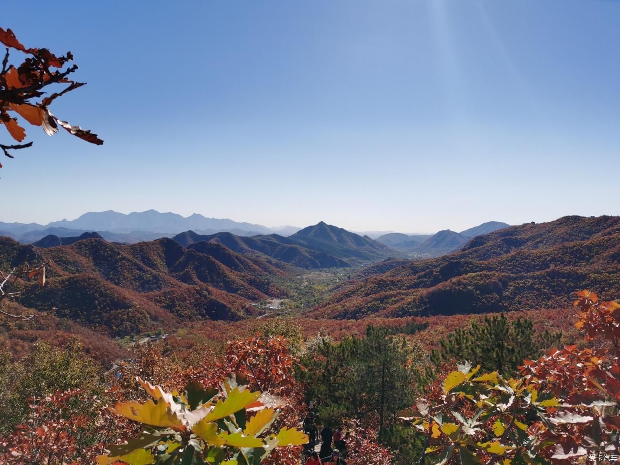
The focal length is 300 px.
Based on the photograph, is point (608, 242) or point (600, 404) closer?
point (600, 404)

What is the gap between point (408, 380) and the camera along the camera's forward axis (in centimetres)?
1306

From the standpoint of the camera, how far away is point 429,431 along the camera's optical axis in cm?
243

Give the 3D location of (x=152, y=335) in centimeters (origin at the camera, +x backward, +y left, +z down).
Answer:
(-6888, 3621, 2367)

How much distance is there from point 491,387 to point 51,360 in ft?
90.4

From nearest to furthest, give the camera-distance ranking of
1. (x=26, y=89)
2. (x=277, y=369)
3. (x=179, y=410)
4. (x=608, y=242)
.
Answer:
(x=26, y=89) → (x=179, y=410) → (x=277, y=369) → (x=608, y=242)

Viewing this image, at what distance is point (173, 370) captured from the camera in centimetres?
1500

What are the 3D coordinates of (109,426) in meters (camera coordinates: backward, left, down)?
(-6.74, 4.50, 4.36)

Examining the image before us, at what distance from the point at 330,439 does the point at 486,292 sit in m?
65.3

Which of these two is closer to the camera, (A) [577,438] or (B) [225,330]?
(A) [577,438]

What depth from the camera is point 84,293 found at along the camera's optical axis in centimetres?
7125

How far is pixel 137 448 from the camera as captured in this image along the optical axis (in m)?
1.15

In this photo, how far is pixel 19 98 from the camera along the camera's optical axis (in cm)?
96

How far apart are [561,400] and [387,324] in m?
49.1

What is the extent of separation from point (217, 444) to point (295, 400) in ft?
33.4

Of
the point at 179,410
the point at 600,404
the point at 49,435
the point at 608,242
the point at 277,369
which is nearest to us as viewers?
the point at 179,410

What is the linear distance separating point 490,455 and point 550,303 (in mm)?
65762

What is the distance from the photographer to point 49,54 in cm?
100

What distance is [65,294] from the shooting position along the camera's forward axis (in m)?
69.4

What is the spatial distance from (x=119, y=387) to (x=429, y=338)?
34068 mm

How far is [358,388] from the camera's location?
42.0 ft

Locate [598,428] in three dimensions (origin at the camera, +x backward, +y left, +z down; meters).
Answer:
(-2.06, -1.98, 1.35)

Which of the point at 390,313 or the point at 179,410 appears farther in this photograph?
the point at 390,313
